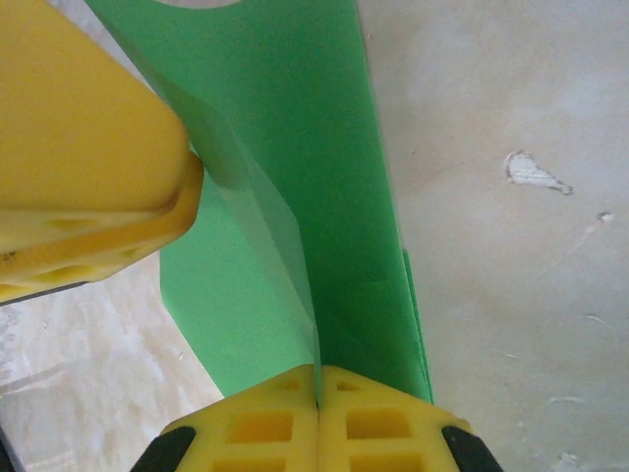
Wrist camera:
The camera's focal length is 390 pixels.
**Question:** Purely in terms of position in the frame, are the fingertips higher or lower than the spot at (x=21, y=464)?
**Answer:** In the frame, the fingertips appear higher than the spot at (x=21, y=464).

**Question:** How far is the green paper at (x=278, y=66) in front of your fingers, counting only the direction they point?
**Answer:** Close to 5.4 centimeters.

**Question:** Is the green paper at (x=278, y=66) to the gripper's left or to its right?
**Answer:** Easy: left.

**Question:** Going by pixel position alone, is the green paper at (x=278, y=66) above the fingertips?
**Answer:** Yes.

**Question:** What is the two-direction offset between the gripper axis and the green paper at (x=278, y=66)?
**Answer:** Move 1.1 centimeters to the left and 6.9 centimeters up.

